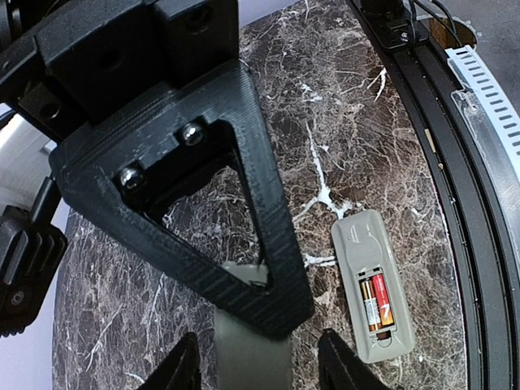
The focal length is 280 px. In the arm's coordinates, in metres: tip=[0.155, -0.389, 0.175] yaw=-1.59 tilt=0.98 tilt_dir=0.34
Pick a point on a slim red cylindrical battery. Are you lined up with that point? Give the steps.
Slim red cylindrical battery: at (378, 280)
Going straight down, the gripper lands at: (260, 343)
Error right in the picture ≈ 0.036 m
Error up in the picture ≈ 0.037 m
Picture right, in the arm's axes = (cos(yaw), sin(yaw)) = (cos(-1.59), sin(-1.59)) = (-0.019, -1.000)
Picture up, in the arm's axes = (-sin(yaw), cos(yaw)) = (1.000, -0.019)
Move = error right × picture right + error up × picture up = 0.036 × (-0.019, -1.000) + 0.037 × (1.000, -0.019) = (0.036, -0.037) m
New position = tip + move = (0.155, -0.389) + (0.036, -0.037) = (0.191, -0.426) m
Length of the move = √(0.036² + (-0.037)²) = 0.052 m
Lined up (within 0.02 m)? 0.052 ≥ 0.02, so no
